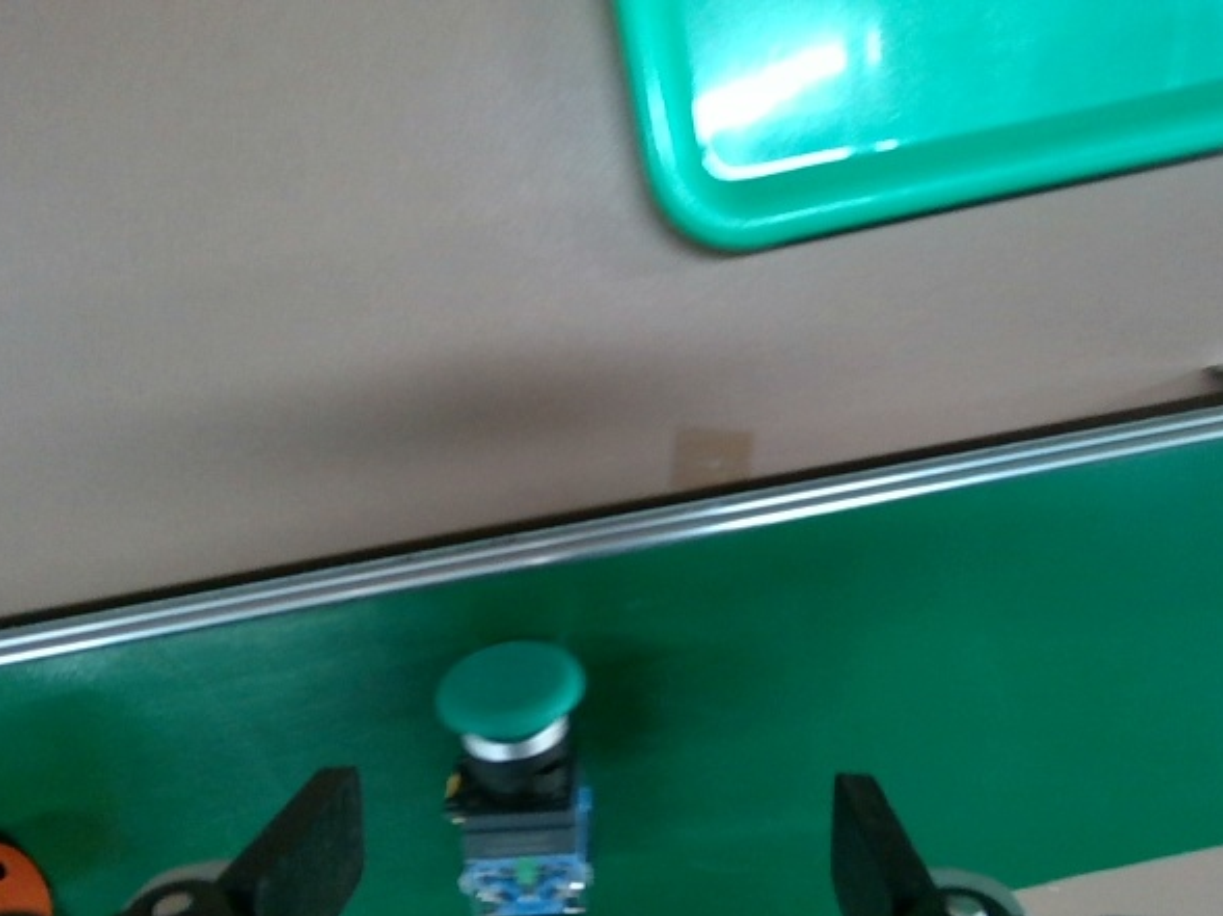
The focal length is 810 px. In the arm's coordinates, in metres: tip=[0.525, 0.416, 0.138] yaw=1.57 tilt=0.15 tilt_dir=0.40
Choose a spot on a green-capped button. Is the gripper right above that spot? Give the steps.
Green-capped button: at (507, 690)
Going straight down, the gripper lands at: (603, 644)
Gap right in the image ~ -0.027 m
Gap up in the image ~ -0.008 m
Image right, in the arm's axes = (cos(yaw), sin(yaw)) = (cos(1.57), sin(1.57)) = (0.001, 1.000)
Image up, in the arm's axes = (-sin(yaw), cos(yaw)) = (-1.000, 0.001)
Move = gap right * image right + gap up * image up = -0.027 * (0.001, 1.000) + (-0.008) * (-1.000, 0.001) = (0.008, -0.027) m
Target = tip + move = (0.525, 0.416) + (0.008, -0.027) = (0.533, 0.389) m
Distance to move = sqrt(0.008**2 + (-0.027)**2) = 0.028 m
Lined up (within 0.02 m)? 0.028 >= 0.02, so no
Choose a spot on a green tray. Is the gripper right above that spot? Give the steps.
Green tray: at (798, 119)
Going straight down, the gripper lands at: (603, 644)
Gap right in the image ~ 0.068 m
Gap up in the image ~ 0.155 m
Image right, in the arm's axes = (cos(yaw), sin(yaw)) = (cos(1.57), sin(1.57)) = (0.001, 1.000)
Image up, in the arm's axes = (-sin(yaw), cos(yaw)) = (-1.000, 0.001)
Move = gap right * image right + gap up * image up = 0.068 * (0.001, 1.000) + 0.155 * (-1.000, 0.001) = (-0.155, 0.068) m
Target = tip + move = (0.525, 0.416) + (-0.155, 0.068) = (0.370, 0.484) m
Distance to move = sqrt((-0.155)**2 + 0.068**2) = 0.169 m
Lined up (within 0.02 m)? 0.169 >= 0.02, so no
